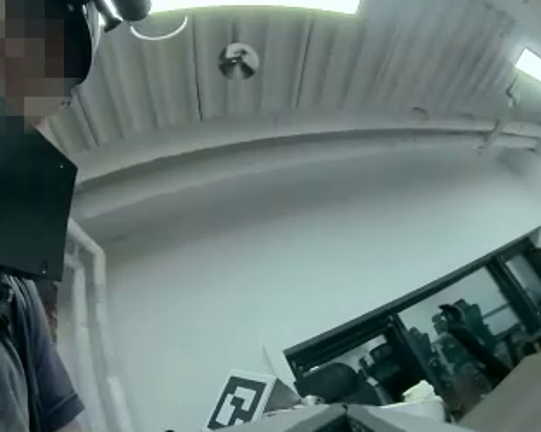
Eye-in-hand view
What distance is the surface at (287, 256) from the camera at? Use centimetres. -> about 176.5 cm
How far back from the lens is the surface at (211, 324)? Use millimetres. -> about 1455 mm
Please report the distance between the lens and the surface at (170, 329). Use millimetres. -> about 1435 mm
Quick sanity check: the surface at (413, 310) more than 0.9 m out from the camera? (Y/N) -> Y
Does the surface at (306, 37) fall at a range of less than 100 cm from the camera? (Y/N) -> N
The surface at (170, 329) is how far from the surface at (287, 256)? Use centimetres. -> about 86.2 cm
